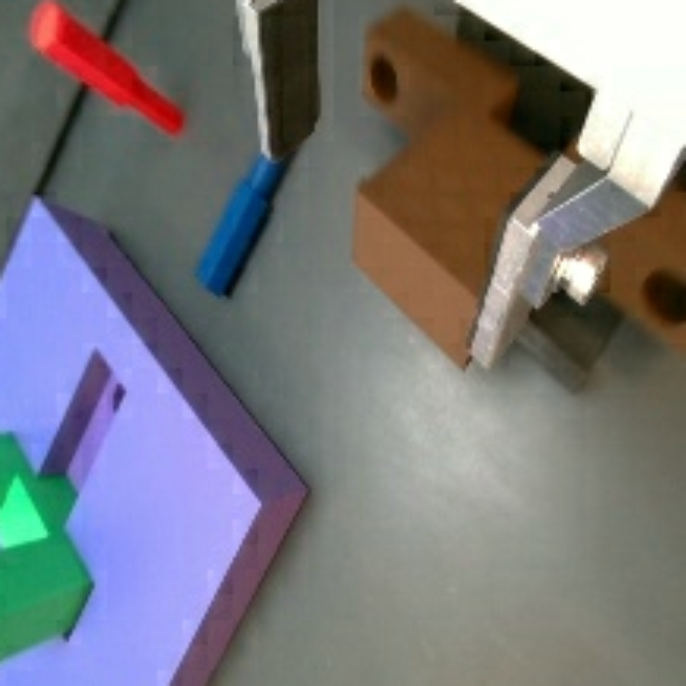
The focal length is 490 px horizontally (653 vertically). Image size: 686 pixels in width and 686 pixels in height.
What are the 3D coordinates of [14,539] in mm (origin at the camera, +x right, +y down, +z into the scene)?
(-195, 88, 296)

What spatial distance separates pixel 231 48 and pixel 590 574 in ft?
1.062

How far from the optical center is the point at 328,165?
301 mm

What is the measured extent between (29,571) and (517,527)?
25.2cm

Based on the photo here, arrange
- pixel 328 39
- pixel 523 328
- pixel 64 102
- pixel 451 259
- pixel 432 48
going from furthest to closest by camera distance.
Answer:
1. pixel 64 102
2. pixel 328 39
3. pixel 432 48
4. pixel 523 328
5. pixel 451 259

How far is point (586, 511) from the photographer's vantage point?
9.08 inches

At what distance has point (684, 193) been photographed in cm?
19.7

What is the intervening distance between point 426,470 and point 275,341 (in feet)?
0.359

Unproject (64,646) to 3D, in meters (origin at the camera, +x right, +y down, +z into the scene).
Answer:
(-0.159, 0.130, 0.286)

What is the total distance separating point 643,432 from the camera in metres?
0.223

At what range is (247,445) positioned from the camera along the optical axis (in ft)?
0.896

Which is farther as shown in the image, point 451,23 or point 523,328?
point 451,23

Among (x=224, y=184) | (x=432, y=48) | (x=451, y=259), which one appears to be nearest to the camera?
(x=451, y=259)

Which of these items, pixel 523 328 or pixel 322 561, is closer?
pixel 523 328

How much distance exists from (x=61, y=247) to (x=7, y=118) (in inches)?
5.44

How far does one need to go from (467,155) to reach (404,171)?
0.094 feet

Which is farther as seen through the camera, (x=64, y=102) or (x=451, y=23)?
(x=64, y=102)

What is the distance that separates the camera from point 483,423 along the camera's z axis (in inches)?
9.95

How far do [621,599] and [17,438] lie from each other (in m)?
0.349

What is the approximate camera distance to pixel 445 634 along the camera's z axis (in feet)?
0.829

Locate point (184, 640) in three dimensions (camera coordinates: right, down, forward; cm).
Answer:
(-8.0, 11.3, 25.2)

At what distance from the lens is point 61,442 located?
308mm

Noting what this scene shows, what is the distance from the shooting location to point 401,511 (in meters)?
0.267
